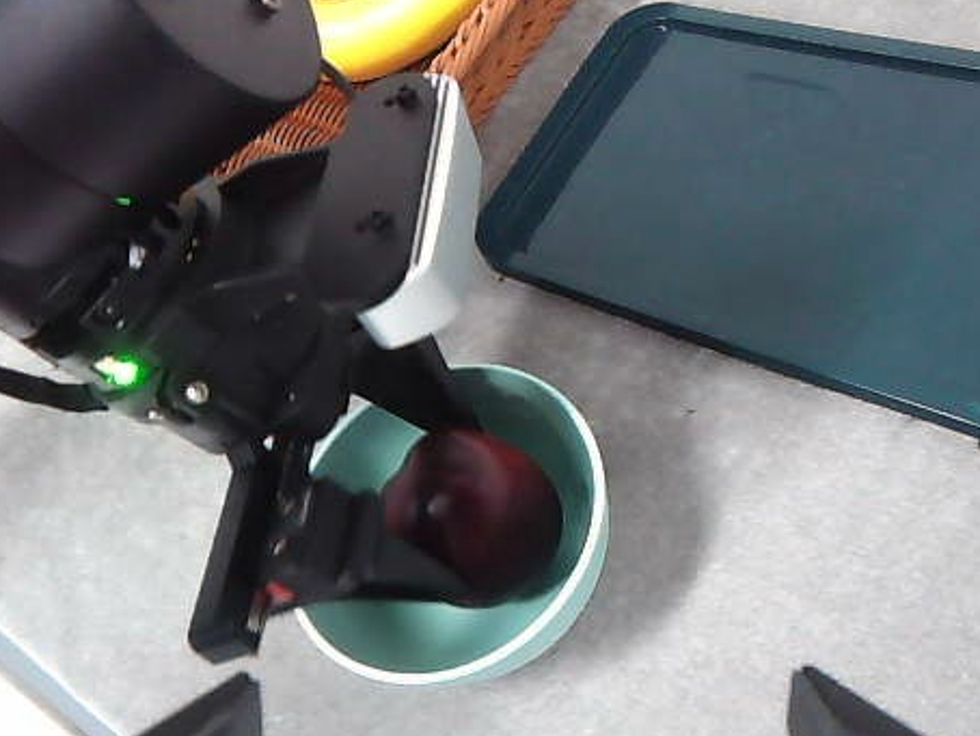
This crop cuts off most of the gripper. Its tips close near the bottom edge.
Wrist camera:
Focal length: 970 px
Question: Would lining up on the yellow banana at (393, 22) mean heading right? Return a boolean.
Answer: false

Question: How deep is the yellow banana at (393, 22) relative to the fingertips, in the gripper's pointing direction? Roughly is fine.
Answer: Something like 43 cm.

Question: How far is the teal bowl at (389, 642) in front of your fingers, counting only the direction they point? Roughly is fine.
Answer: The teal bowl at (389, 642) is 19 cm ahead.

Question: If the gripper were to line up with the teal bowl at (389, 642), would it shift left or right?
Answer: Hmm, left.

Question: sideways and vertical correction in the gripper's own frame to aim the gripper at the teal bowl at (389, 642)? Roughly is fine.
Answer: To line the gripper up with the teal bowl at (389, 642) in its own frame, it should move 5 cm left and 11 cm down.

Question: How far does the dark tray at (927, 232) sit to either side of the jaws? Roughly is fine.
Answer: Something like 15 cm right.

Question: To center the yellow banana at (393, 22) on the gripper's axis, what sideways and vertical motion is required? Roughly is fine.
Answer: Move the gripper 6 cm left and 10 cm up.

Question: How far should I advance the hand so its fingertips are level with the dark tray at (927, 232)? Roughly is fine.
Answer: About 28 cm along the axis.

